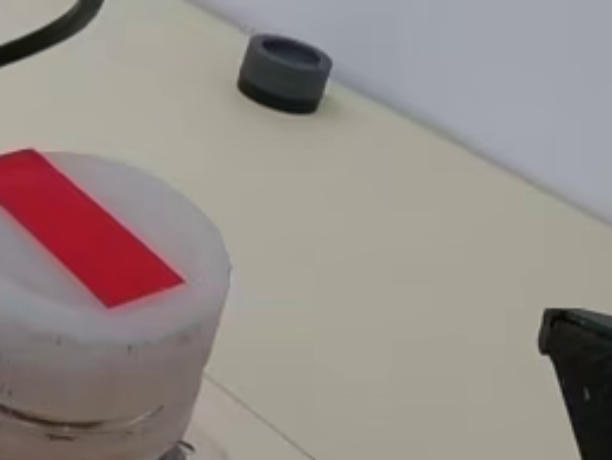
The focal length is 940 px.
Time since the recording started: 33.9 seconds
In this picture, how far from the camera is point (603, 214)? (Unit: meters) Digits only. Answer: 0.679
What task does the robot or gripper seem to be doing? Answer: It may be moving toward or handling something on the table, but the exact task isn't clear from this view.
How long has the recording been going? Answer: 33.9 seconds
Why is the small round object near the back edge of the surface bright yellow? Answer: It isn't yellow; the small round object near the back edge is dark grey.
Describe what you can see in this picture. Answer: A cloudy white cylindrical object with a red strip on top is at the left of a beige surface, with a small dark grey ring-shaped or cup-like object further back and dark parts at the edges of the view.
